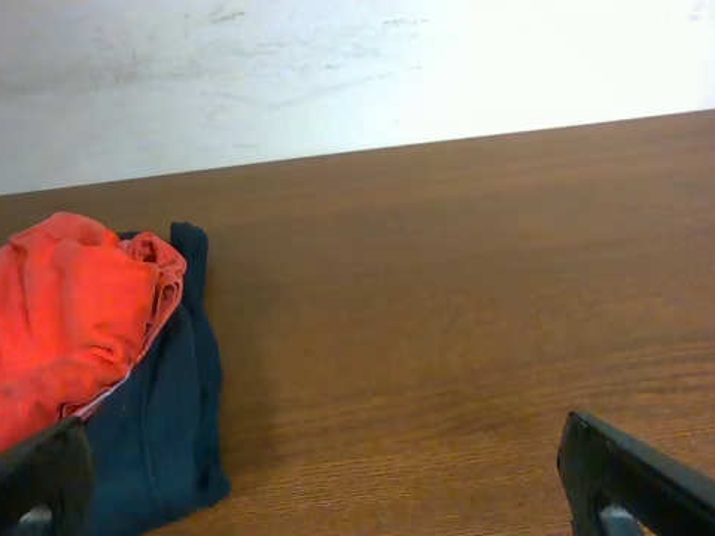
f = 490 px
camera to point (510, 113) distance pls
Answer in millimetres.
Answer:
Somewhere near 626 mm.
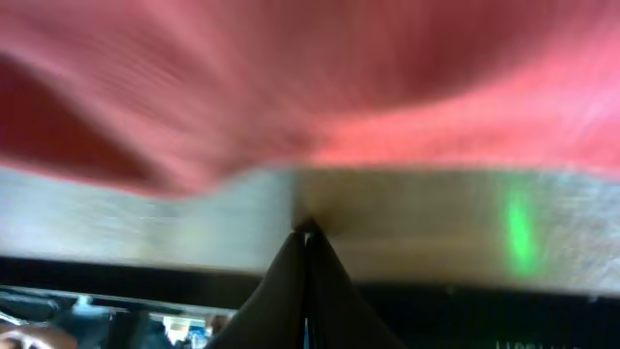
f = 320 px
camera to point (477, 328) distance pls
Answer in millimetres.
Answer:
Somewhere near 139 mm.
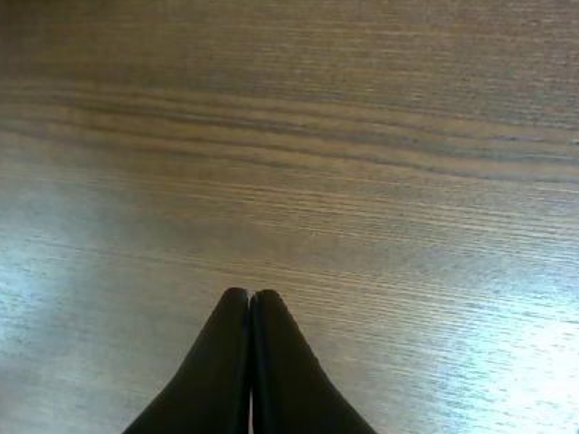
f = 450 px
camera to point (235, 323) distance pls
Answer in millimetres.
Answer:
Somewhere near 78 mm.
